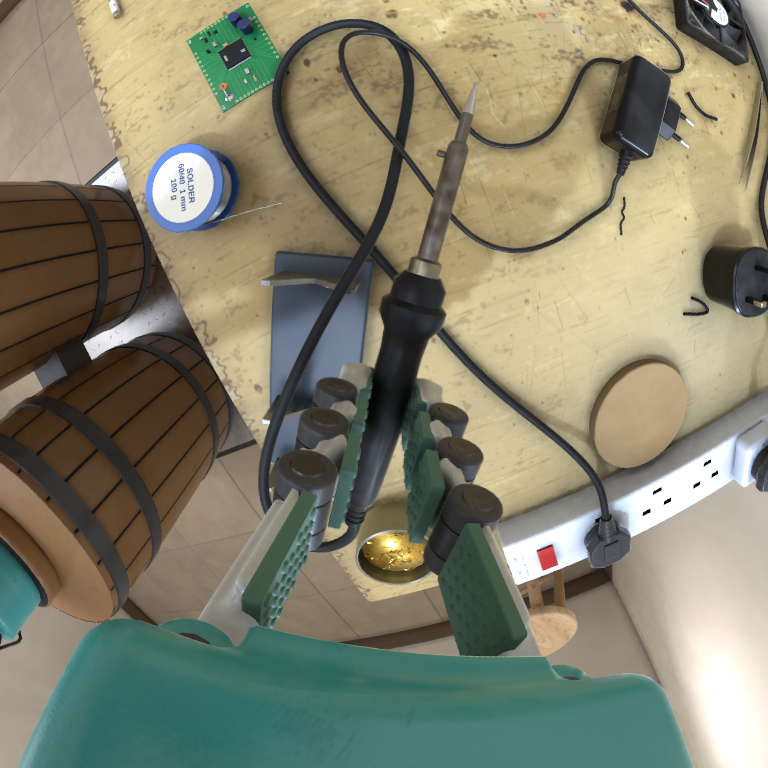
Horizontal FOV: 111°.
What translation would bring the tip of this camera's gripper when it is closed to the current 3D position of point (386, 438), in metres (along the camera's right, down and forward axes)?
(0.000, 0.010, 0.009)

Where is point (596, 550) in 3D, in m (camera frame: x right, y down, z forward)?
(0.163, 0.127, 0.254)

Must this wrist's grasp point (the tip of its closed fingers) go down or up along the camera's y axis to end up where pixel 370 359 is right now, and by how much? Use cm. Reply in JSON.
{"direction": "up", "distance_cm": 2.8}

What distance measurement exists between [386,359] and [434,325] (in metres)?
0.022

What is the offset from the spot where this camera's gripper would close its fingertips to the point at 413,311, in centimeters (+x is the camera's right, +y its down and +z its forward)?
(0.9, -3.7, -1.6)

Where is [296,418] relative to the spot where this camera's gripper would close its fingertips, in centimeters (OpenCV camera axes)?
(-6.1, 1.1, 11.4)

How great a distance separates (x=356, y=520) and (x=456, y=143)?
16.7 centimetres

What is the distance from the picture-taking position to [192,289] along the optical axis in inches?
9.31

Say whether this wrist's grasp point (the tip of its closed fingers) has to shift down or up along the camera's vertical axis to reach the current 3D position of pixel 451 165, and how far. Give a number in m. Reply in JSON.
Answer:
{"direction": "up", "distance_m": 0.088}

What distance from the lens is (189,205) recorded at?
0.191 meters

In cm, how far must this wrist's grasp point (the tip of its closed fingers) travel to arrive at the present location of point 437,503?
5.5

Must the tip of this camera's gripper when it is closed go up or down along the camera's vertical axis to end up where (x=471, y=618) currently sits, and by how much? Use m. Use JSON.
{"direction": "down", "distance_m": 0.038}

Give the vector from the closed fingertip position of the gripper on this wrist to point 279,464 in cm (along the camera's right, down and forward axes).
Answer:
(-2.5, 0.6, -6.0)

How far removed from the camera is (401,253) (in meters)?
0.227

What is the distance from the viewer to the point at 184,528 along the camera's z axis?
133.1 centimetres

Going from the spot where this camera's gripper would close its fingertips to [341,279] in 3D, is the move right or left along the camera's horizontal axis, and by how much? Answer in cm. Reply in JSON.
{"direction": "left", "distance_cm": 2.1}

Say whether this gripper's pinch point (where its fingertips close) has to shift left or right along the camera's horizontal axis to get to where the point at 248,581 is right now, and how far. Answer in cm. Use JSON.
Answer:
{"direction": "left", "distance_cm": 2.4}

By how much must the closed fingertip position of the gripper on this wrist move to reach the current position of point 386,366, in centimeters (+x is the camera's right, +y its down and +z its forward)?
(0.0, -1.9, -0.2)

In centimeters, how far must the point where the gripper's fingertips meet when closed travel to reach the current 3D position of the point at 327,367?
10.8
